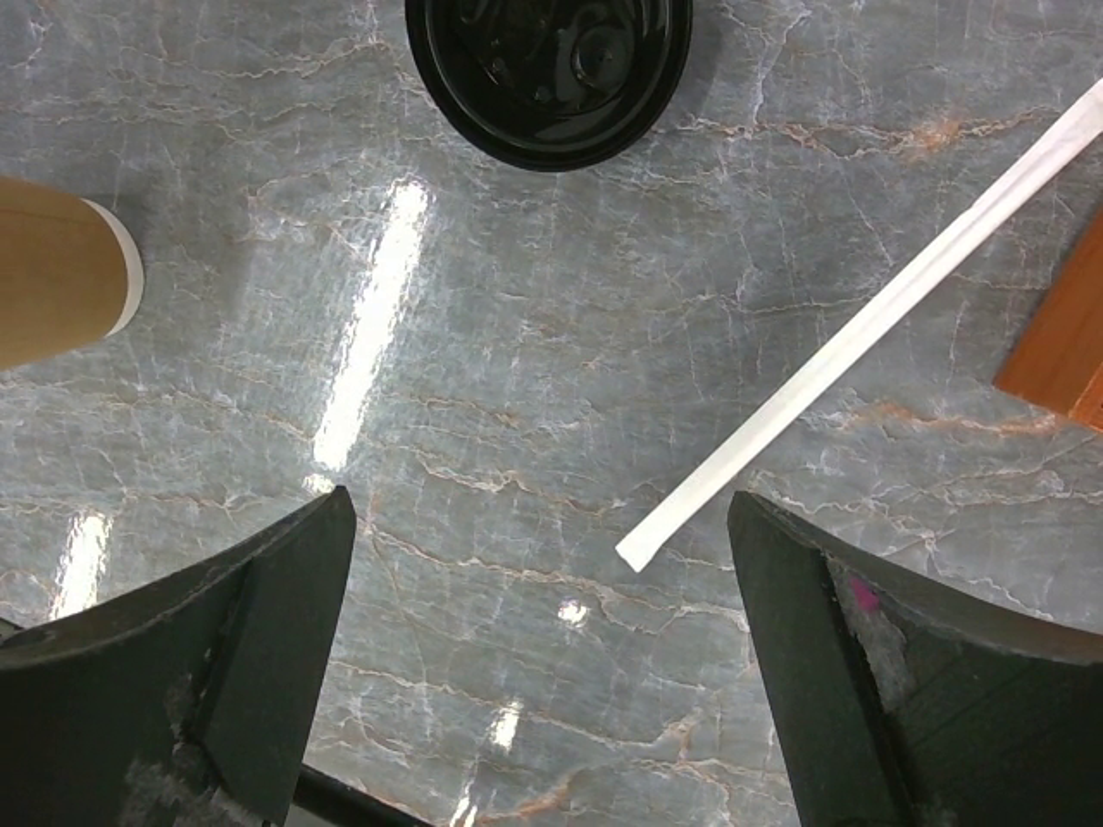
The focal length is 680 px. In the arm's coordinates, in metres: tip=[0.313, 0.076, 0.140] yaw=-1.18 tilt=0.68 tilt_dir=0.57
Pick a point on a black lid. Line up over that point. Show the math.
Black lid: at (548, 85)
Where the gripper would land: (589, 405)
Gap right in the picture ≈ -0.013 m
Gap up in the picture ≈ 0.117 m
Picture right, in the arm's axes = (cos(yaw), sin(yaw)) = (cos(-1.18), sin(-1.18)) = (0.381, -0.925)
Picture up, in the arm's axes = (-sin(yaw), cos(yaw)) = (0.925, 0.381)
Move = gap right × picture right + gap up × picture up = -0.013 × (0.381, -0.925) + 0.117 × (0.925, 0.381) = (0.103, 0.057) m
New position = tip + move = (0.313, 0.076) + (0.103, 0.057) = (0.416, 0.133) m
Length of the move = √(0.103² + 0.057²) = 0.118 m
Already lined up (within 0.02 m)? 0.118 ≥ 0.02, so no
